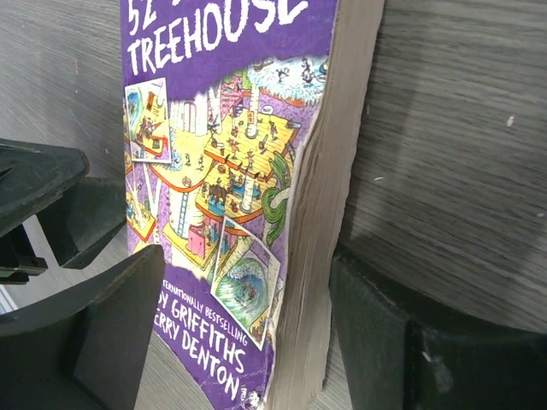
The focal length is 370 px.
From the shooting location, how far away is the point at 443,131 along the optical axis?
0.398 feet

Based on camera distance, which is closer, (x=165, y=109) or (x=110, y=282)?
(x=110, y=282)

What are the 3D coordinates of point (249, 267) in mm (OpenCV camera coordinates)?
(-9, 23, 138)

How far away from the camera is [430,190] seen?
0.127 m

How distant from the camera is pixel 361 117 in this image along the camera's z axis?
137mm

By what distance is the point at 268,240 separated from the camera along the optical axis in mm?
129

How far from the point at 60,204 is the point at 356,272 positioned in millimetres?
205

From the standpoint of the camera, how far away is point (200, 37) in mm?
140

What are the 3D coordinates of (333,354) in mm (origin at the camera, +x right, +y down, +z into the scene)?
(26, 66, 164)

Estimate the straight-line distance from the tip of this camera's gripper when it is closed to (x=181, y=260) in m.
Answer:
0.042

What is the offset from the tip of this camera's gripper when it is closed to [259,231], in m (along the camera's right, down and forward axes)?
(0.007, -0.011, -0.017)

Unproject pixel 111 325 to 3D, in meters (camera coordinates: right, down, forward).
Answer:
(-0.041, 0.031, 0.090)

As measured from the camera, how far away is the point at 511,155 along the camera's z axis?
11.1 centimetres

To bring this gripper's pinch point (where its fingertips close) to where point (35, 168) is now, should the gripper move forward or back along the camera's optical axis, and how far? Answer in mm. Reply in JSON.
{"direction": "forward", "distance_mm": 21}

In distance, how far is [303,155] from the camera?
4.53 inches

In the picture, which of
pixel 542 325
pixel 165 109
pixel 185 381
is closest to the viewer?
pixel 542 325

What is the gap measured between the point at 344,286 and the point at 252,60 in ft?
0.267

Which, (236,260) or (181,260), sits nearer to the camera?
(236,260)

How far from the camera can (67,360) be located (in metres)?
0.069

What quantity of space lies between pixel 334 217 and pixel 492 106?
0.193ft

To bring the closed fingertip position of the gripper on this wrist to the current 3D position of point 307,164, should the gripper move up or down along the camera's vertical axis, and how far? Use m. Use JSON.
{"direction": "up", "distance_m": 0.032}

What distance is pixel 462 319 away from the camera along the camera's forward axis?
81 millimetres

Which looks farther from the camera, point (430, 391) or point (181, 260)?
point (181, 260)

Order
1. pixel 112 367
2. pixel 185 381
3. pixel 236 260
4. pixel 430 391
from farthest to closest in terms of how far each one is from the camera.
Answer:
pixel 185 381 > pixel 236 260 > pixel 112 367 > pixel 430 391

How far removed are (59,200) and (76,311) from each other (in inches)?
7.34

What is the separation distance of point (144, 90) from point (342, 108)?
105 millimetres
